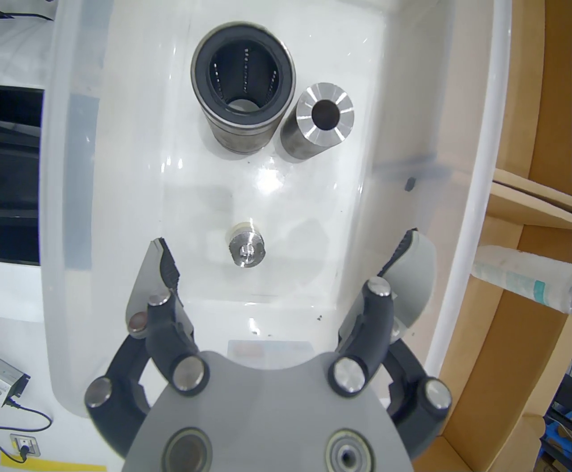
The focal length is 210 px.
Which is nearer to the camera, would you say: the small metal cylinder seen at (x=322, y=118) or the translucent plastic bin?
The small metal cylinder
